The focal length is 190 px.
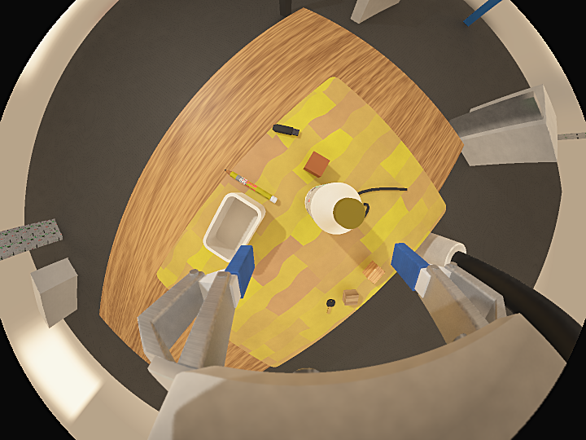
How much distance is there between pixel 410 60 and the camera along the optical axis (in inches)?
36.27

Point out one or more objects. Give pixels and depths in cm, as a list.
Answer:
- pencil (251, 186): 33.3 cm
- cube (317, 165): 30.7 cm
- plug (286, 129): 32.0 cm
- bin (233, 225): 35.0 cm
- block (373, 272): 33.8 cm
- bottle (342, 211): 17.7 cm

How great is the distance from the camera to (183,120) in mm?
319

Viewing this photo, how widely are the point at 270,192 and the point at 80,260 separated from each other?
8.139 ft

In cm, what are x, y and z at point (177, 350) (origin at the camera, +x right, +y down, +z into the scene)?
(-34.5, 39.2, 40.9)

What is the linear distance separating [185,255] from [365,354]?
1641mm

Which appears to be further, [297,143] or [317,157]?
[297,143]

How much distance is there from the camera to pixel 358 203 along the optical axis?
0.578 ft

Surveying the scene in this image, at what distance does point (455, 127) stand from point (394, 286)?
127.1 cm

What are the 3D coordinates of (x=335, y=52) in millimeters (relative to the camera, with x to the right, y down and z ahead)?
(93, -364, 299)

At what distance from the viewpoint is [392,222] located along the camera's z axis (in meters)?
0.356

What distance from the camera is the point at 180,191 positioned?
0.342 meters

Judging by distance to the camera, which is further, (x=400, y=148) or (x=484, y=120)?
(x=484, y=120)

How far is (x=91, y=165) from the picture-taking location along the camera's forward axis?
3.299 feet

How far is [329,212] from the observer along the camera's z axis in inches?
7.96

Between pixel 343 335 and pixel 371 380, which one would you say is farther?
pixel 343 335

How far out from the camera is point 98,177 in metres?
1.026

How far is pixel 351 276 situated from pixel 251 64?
49.1cm
